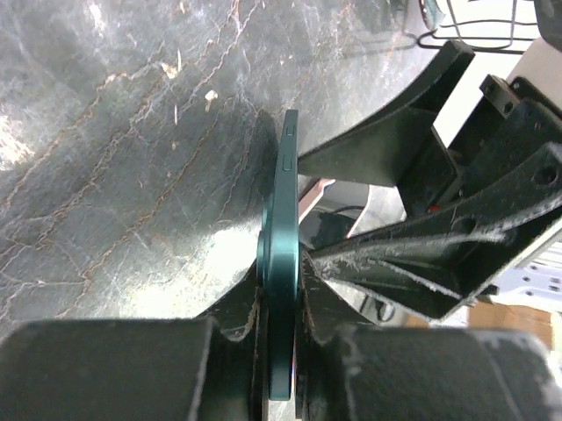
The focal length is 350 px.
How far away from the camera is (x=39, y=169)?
10.8 centimetres

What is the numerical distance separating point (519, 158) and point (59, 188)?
0.609 ft

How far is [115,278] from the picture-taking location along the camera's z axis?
13.8 cm

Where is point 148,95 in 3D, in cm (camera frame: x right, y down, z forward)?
(-5.4, -4.6, 13.5)

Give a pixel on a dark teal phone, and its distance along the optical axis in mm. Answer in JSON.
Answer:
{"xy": [283, 202], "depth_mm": 106}

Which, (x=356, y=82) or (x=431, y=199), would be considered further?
(x=356, y=82)

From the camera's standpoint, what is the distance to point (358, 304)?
17.91 inches

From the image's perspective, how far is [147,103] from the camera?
0.445 ft

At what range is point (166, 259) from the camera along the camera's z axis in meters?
0.16

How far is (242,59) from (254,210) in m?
0.09

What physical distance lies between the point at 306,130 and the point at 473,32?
0.28m

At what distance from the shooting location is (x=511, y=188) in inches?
5.25

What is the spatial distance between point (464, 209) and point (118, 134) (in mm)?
141

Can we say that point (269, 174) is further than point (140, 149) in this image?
Yes

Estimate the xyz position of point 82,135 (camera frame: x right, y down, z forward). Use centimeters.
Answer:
(-7.0, -2.6, 11.7)

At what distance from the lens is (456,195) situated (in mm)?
200

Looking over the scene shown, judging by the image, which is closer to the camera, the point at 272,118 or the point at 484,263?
the point at 484,263

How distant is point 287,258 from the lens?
8.9cm
